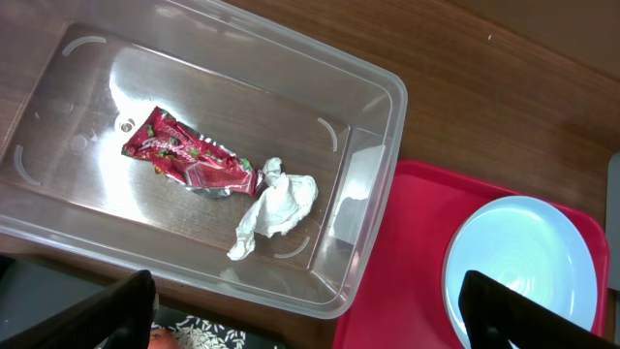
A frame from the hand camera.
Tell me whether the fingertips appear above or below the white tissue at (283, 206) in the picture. In the picture, the fingertips are below the white tissue at (283, 206).
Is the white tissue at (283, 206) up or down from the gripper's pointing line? For pointing at the white tissue at (283, 206), the required vertical shift in the gripper's own frame is down.
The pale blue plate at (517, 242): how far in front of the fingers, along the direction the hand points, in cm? 21.0 cm.
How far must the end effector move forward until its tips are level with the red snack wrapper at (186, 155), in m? 0.187 m forward.
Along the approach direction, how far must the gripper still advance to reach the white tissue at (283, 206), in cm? Roughly 16.5 cm.
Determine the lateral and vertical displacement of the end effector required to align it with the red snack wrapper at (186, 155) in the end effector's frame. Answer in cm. Shift 11.0 cm left and 3.4 cm down.
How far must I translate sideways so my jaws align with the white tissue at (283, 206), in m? Roughly 0.023 m left.
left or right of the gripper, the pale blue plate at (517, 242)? Going by the photo, right.
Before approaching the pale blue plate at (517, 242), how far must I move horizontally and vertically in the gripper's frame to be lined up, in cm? It's 23.2 cm right and 14.9 cm down in the gripper's frame.
